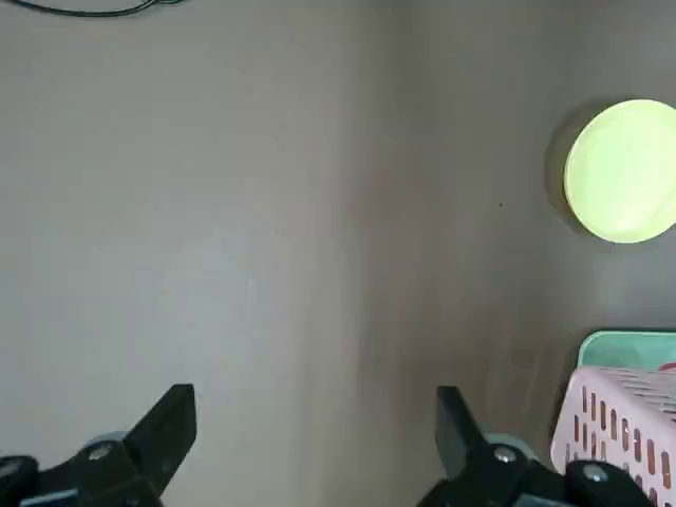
Compute the norm of the vector from the spot at 113,79 to the spot at 618,450. (in metres) Answer in JSON. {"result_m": 0.691}
From the camera, how far is the spot at 588,218 in metres? Answer in JSON. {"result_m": 0.553}
Quick one: how much further out is the spot at 341,410 than the spot at 113,79 in metres? Answer in JSON. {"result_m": 0.083}
